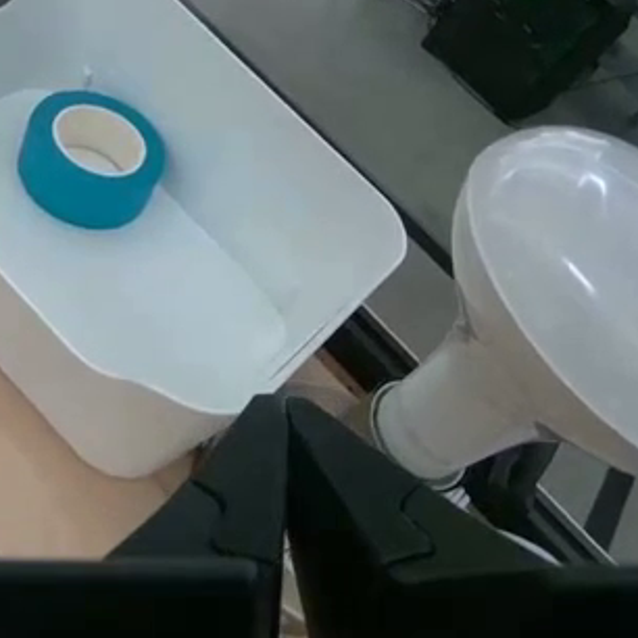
true width of the blue tape roll = 0.060 m
deeper object, the white lamp vs the white bin = the white bin
the blue tape roll camera range = 0.303 m
straight-line distance the blue tape roll @ x=90, y=155 to the white lamp @ x=632, y=349 = 0.234 m
